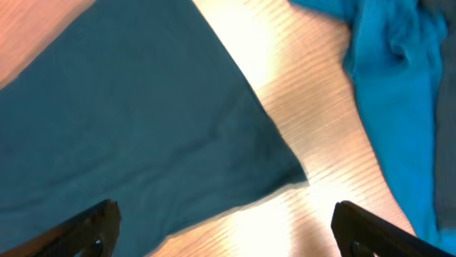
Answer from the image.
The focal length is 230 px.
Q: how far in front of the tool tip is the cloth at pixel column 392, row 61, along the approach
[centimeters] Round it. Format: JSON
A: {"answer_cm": 25}
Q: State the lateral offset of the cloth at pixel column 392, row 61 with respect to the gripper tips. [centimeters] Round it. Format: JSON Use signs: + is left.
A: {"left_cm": -22}
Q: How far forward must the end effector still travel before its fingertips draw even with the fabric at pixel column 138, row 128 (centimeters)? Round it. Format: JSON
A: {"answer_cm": 28}
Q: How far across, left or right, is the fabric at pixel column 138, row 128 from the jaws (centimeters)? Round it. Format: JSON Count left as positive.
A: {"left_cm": 15}
